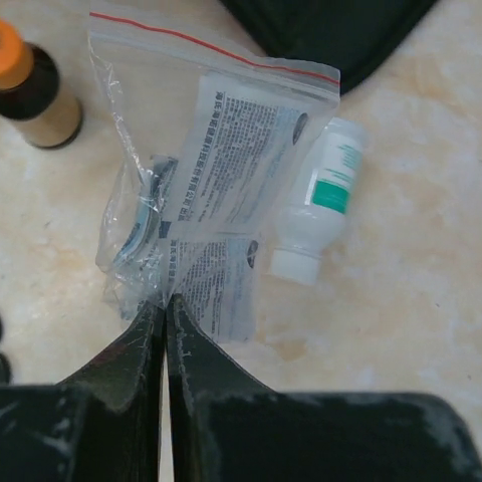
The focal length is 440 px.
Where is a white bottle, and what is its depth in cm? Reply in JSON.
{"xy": [311, 220], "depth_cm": 25.2}
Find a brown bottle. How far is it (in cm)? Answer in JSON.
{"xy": [28, 95], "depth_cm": 22.7}
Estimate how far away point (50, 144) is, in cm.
28.6
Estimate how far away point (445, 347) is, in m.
0.288
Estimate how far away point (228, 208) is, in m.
0.138
